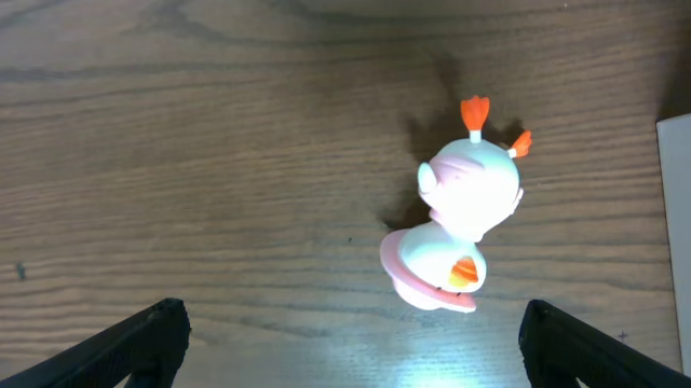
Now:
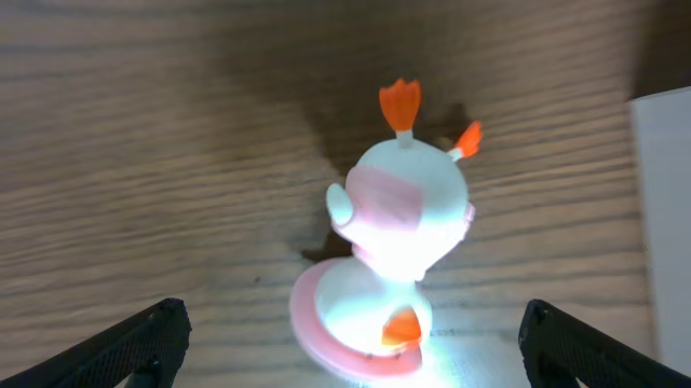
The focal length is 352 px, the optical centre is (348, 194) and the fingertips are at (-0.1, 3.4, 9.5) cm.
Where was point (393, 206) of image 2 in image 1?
[465, 180]
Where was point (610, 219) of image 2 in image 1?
[636, 216]
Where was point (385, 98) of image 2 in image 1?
[465, 107]
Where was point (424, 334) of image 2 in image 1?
[479, 281]
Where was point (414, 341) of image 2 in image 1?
[471, 283]
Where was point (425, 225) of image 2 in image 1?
[487, 195]
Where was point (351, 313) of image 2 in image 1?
[429, 253]
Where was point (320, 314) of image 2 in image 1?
[402, 257]
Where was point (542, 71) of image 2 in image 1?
[583, 97]
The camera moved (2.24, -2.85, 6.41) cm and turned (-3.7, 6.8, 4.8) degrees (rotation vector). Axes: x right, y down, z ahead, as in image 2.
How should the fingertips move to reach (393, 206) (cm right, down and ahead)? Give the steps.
Same point in image 1: (465, 180)
Lens distortion: small
Corrected for the turn = (465, 180) rotated by (3.7, -6.8, -4.8) degrees = (418, 150)
Disparity in y = 150 - 206 = -56 px
Pixels from centre = 150 - 194 = -44 px
Depth = (focal length · move down - pixels from centre · move ahead) / disparity = (352 · (-2.85) - (-44) · 6.41) / (-56) = (-1003.2 - (-282.04)) / (-56) = -721.16 / (-56) = 12.9 cm
Right of the camera = (x - centre x) · depth / focal length = (393 - 348) · 12.9 / 352 = 1.6 cm
Down from the camera = (y - centre y) · depth / focal length = (206 - 194) · 12.9 / 352 = 0.4 cm
Offset = (right, down, depth) - fingertips = (1.6, 0.4, 12.9) - (-0.1, 3.4, 9.5) = (1.7, -3.0, 3.4) cm
Between the fingers? no
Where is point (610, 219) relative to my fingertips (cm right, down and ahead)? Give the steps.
Same point in image 1: (636, 216)
Lens distortion: small
Corrected for the turn = (636, 216) rotated by (3.7, -6.8, -4.8) degrees = (572, 172)
Disparity in y = 172 - 219 = -47 px
Pixels from centre = 172 - 194 = -22 px
Depth = (focal length · move down - pixels from centre · move ahead) / disparity = (352 · (-2.85) - (-22) · 6.41) / (-47) = (-1003.2 - (-141.02)) / (-47) = -862.18 / (-47) = 18.3 cm
Right of the camera ≈ 13.8 cm
Down from the camera ≈ 1.3 cm
Offset = (right, down, depth) - fingertips = (13.8, 1.3, 18.3) - (-0.1, 3.4, 9.5) = (13.9, -2.1, 8.8) cm
Between the fingers? no
